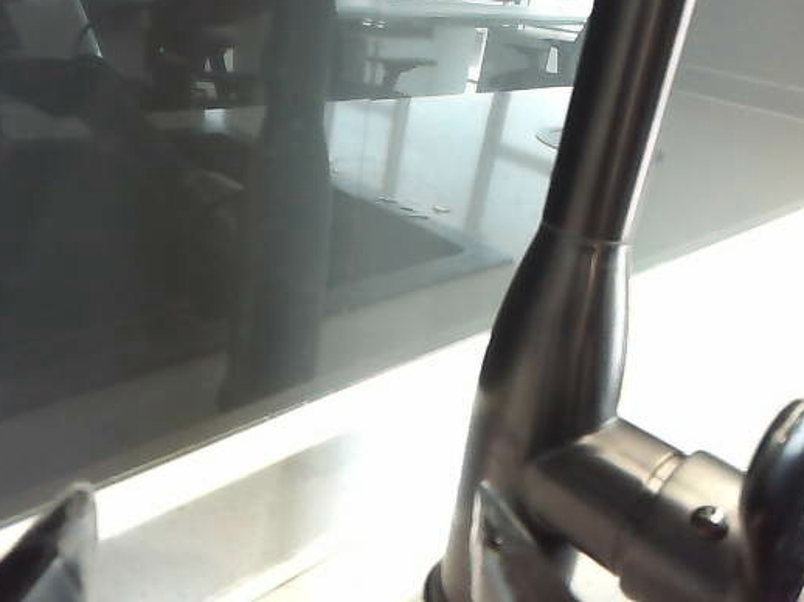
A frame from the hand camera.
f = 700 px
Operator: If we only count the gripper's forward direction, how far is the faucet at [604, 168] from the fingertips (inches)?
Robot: Looks like 3.9 in.
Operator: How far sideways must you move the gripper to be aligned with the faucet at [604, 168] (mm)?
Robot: My estimate is 72 mm to the right.
